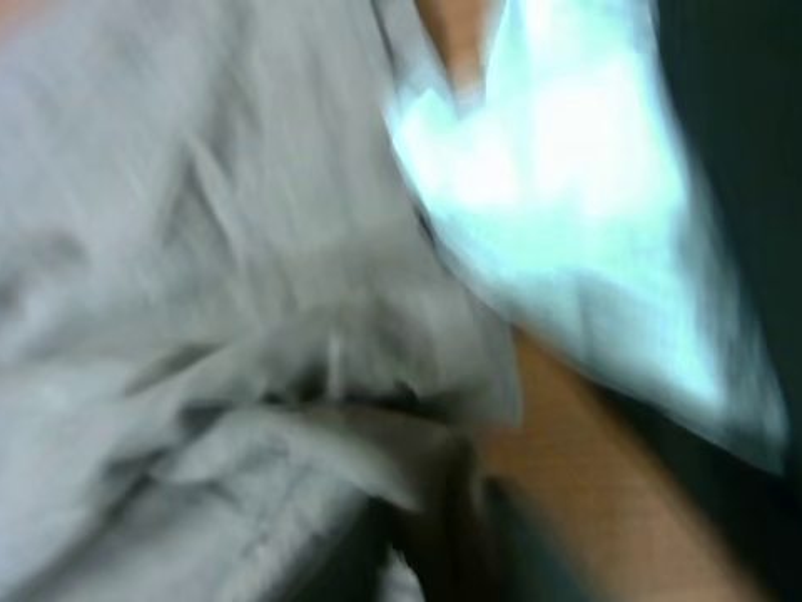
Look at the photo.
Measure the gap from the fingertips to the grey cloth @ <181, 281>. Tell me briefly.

Measured from the fingertips, the grey cloth @ <181, 281> is 13.9 cm away.

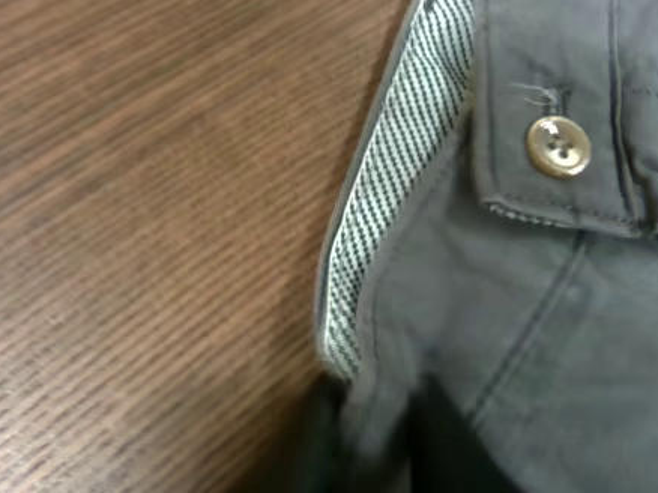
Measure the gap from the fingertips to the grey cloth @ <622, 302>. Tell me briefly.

Measured from the fingertips, the grey cloth @ <622, 302> is 6.9 cm away.

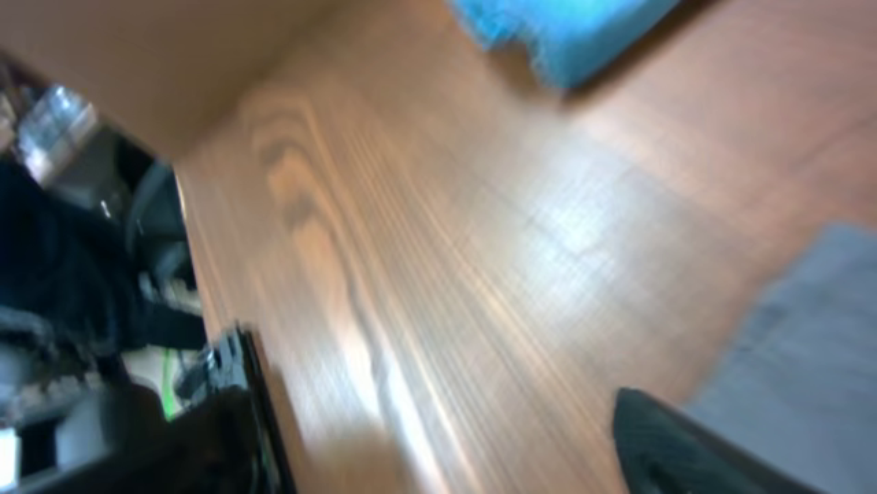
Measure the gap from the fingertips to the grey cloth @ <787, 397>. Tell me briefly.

Measured from the fingertips, the grey cloth @ <787, 397> is 22.6 cm away.

